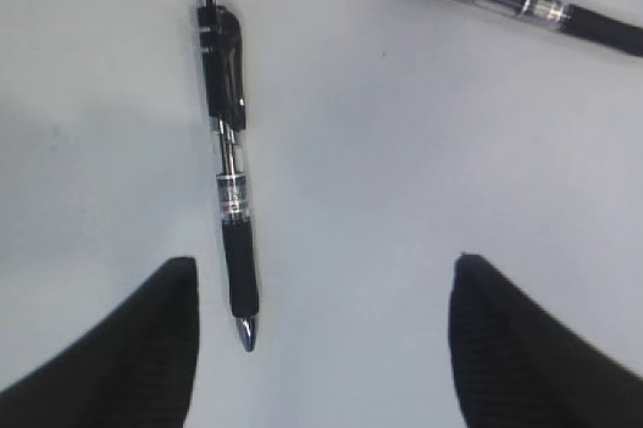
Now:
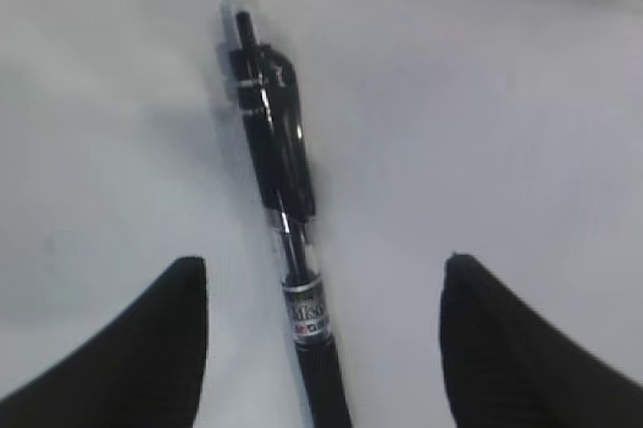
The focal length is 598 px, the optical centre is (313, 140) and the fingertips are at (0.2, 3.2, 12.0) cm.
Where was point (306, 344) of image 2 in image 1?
[229, 220]
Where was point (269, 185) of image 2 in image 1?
[214, 102]
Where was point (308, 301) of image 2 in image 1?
[233, 187]
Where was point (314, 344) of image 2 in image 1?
[235, 220]
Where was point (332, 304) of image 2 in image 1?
[251, 191]
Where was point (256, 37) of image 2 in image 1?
[216, 0]
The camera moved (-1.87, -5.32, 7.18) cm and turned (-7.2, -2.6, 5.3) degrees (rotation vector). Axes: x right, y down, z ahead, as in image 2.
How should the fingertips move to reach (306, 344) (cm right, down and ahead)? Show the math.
Match in image 1: (229, 220)
Lens distortion: small
With the camera's turn undone = (229, 220) rotated by (7.2, 2.6, -5.3) degrees = (261, 150)
Parallax in y = 150 - 344 = -194 px
Pixels from centre = 150 - 140 = 10 px
Depth = (focal length * move down - pixels from centre * move ahead) / parallax = (598 * (-5.32) - 10 * 7.18) / (-194) = (-3181.36 - 71.8) / (-194) = -3253.16 / (-194) = 16.8 cm
Right of the camera = (x - centre x) * depth / focal length = (306 - 313) * 16.8 / 598 = -0.2 cm
Down from the camera = (y - centre y) * depth / focal length = (344 - 140) * 16.8 / 598 = 5.7 cm
Offset = (right, down, depth) - fingertips = (-0.2, 5.7, 16.8) - (0.2, 3.2, 12.0) = (-0.4, 2.5, 4.8) cm
Between the fingers? no
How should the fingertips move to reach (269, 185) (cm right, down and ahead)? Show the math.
Match in image 1: (214, 102)
Lens distortion: small
With the camera's turn undone = (214, 102) rotated by (7.2, 2.6, -5.3) degrees = (234, 34)
Parallax in y = 34 - 185 = -151 px
Pixels from centre = 34 - 140 = -106 px
Depth = (focal length * move down - pixels from centre * move ahead) / parallax = (598 * (-5.32) - (-106) * 7.18) / (-151) = (-3181.36 - (-761.08)) / (-151) = -2420.28 / (-151) = 16.0 cm
Right of the camera = (x - centre x) * depth / focal length = (269 - 313) * 16.0 / 598 = -1.2 cm
Down from the camera = (y - centre y) * depth / focal length = (185 - 140) * 16.0 / 598 = 1.2 cm
Offset = (right, down, depth) - fingertips = (-1.2, 1.2, 16.0) - (0.2, 3.2, 12.0) = (-1.4, -2.0, 4.0) cm
Between the fingers? no
